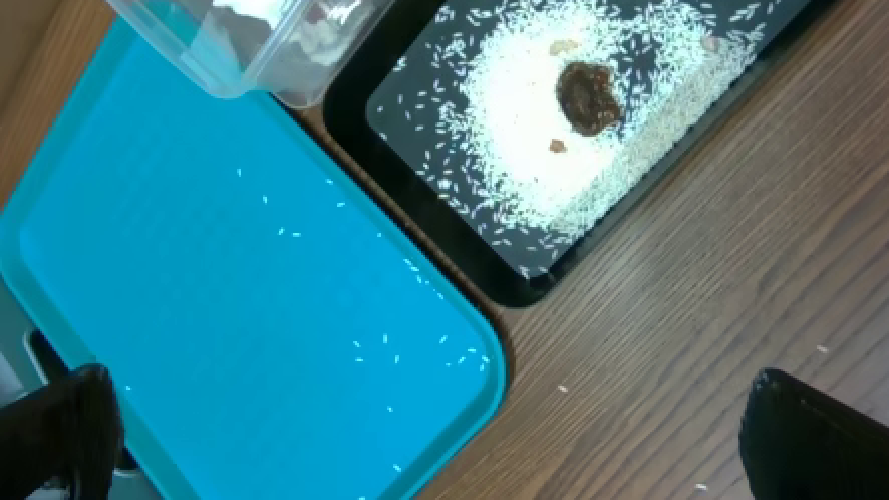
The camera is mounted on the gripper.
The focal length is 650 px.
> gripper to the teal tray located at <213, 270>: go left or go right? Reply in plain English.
In the photo, the teal tray located at <213, 270> is found to the left of the gripper.
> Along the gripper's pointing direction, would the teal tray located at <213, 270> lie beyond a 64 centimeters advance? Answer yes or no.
no
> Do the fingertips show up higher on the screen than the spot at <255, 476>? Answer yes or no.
Yes.
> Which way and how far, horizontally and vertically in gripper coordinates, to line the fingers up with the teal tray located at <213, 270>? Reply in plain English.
To line the gripper up with the teal tray located at <213, 270> in its own frame, it should move 16.8 centimeters to the left and 21.3 centimeters down.
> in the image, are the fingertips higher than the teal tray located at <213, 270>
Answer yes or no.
No.
